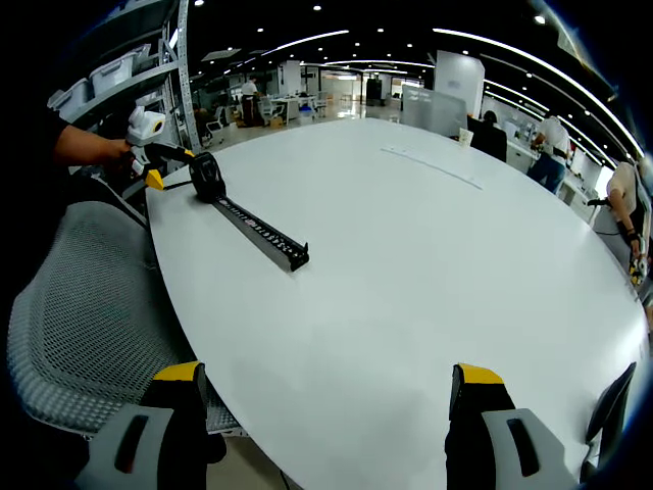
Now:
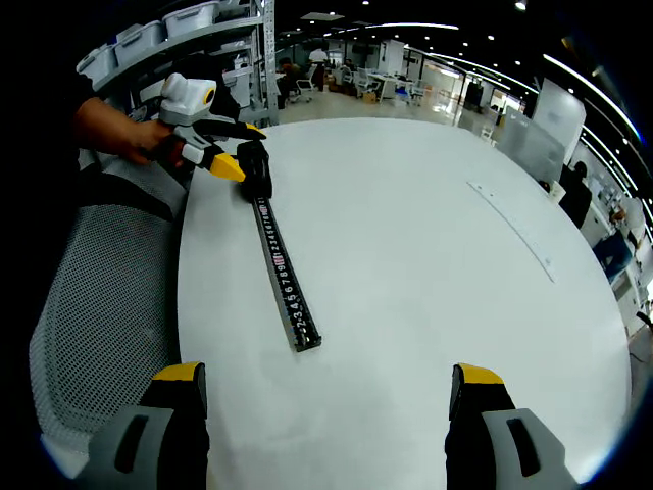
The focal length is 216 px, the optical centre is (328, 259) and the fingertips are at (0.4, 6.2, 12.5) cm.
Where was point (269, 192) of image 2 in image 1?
[224, 191]
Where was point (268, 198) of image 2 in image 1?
[224, 195]
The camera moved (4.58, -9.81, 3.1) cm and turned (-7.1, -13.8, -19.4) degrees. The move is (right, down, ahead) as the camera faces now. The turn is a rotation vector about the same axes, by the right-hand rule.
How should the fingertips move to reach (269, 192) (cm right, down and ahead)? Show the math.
Same point in image 1: (224, 191)
Lens distortion: too large to triangulate
Estimated depth ~ 31.2 cm
Right of the camera ~ -9.0 cm
Down from the camera ~ -10.3 cm
From the fingertips = (right, down, depth) - fingertips = (-9.0, -10.3, 31.2) - (0.4, 6.2, 12.5) = (-9.4, -16.5, 18.7) cm
Is that point where the fingertips would close? no
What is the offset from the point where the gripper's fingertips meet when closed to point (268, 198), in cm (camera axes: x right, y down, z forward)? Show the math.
Same point in image 1: (224, 195)
Lens distortion: too large to triangulate
Estimated depth ~ 31.3 cm
Right of the camera ~ -9.2 cm
Down from the camera ~ -9.3 cm
From the fingertips = (right, down, depth) - fingertips = (-9.2, -9.3, 31.3) - (0.4, 6.2, 12.5) = (-9.6, -15.5, 18.8) cm
Is that point where the fingertips would close? no
